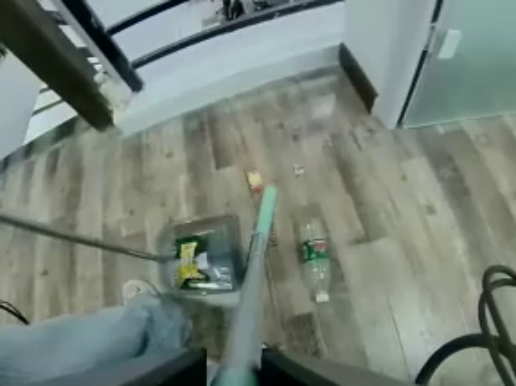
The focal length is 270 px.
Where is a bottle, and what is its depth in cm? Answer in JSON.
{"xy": [313, 250], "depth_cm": 83.2}
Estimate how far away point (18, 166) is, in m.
1.462
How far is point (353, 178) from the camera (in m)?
0.895
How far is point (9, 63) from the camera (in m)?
2.268
